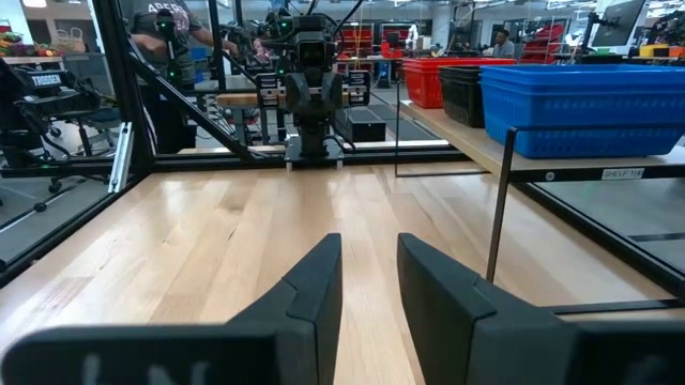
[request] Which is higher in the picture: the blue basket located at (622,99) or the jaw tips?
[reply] the blue basket located at (622,99)
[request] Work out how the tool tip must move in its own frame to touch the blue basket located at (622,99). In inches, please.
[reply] 8.6in right, then 1.2in up, then 7.6in forward
